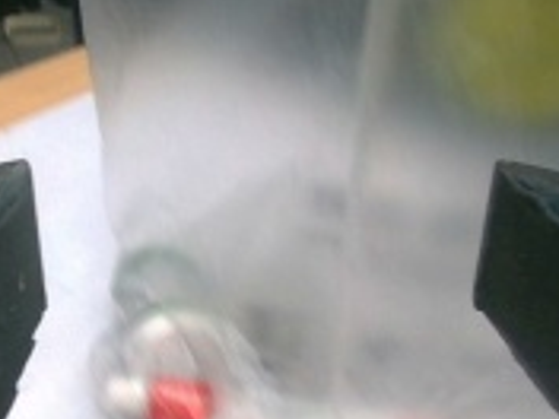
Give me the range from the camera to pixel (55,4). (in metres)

Pixel (55,4) sits 2.007 m from the camera.

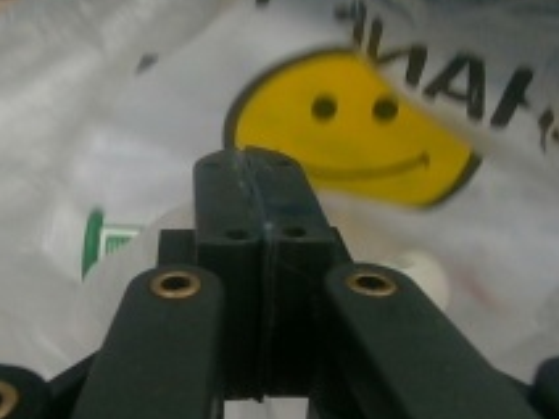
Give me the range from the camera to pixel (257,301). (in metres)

Pixel (257,301) sits 0.090 m from the camera.

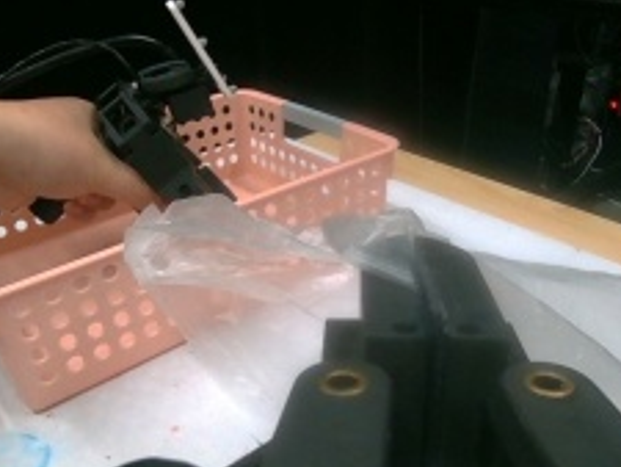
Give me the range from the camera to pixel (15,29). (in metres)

Pixel (15,29) sits 1.058 m from the camera.

